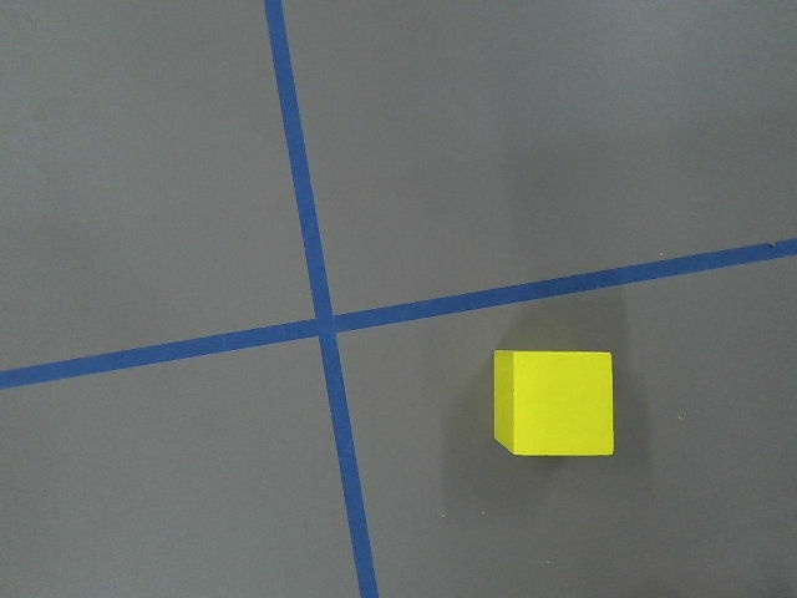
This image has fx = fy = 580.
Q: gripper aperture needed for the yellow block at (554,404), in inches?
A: Looks like 2.4 in.
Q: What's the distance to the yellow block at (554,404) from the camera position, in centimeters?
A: The yellow block at (554,404) sits about 28.3 cm away.
